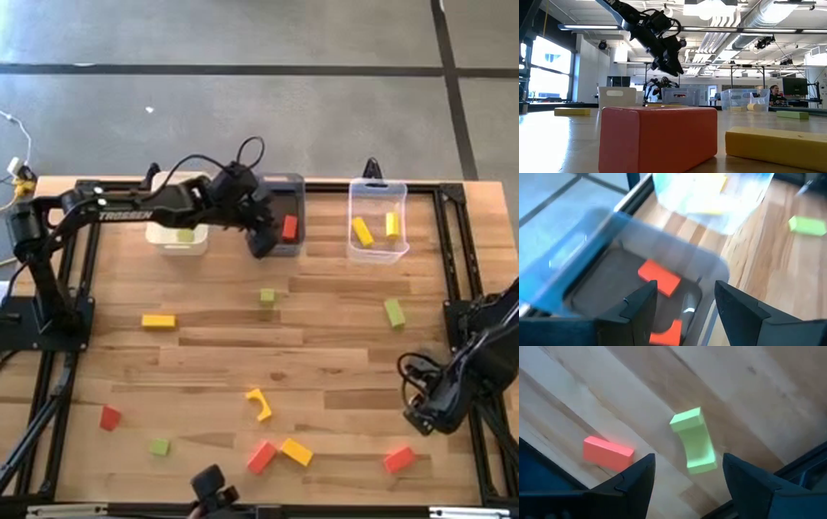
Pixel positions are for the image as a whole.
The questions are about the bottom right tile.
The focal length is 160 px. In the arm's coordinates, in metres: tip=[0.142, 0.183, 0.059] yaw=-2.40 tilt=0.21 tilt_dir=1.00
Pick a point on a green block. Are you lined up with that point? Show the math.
Green block: pixel (694, 439)
Going straight down, the gripper lands at: (696, 432)
Error right in the image ≈ -0.002 m
Error up in the image ≈ -0.010 m
Image right, in the arm's axes = (cos(yaw), sin(yaw)) = (cos(-2.40), sin(-2.40)) = (-0.737, -0.675)
Image up, in the arm's axes = (-sin(yaw), cos(yaw)) = (0.675, -0.737)
Move = error right × image right + error up × image up = -0.002 × (-0.737, -0.675) + (-0.010) × (0.675, -0.737) = (-0.005, 0.009) m
New position = tip + move = (0.142, 0.183) + (-0.005, 0.009) = (0.137, 0.192) m
Distance to move = √((-0.005)² + 0.009²) = 0.010 m
Lined up (within 0.02 m)? 0.010 < 0.02, so yes
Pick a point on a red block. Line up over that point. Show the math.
Red block: pixel (608, 452)
Going straight down, the gripper lands at: (696, 432)
Error right in the image ≈ -0.107 m
Error up in the image ≈ -0.039 m
Image right, in the arm's axes = (cos(yaw), sin(yaw)) = (cos(-2.40), sin(-2.40)) = (-0.737, -0.675)
Image up, in the arm's axes = (-sin(yaw), cos(yaw)) = (0.675, -0.737)
Move = error right × image right + error up × image up = -0.107 × (-0.737, -0.675) + (-0.039) × (0.675, -0.737) = (0.053, 0.101) m
New position = tip + move = (0.142, 0.183) + (0.053, 0.101) = (0.195, 0.284) m
Distance to move = √(0.053² + 0.101²) = 0.114 m
Already lined up (within 0.02 m)? 0.114 ≥ 0.02, so no
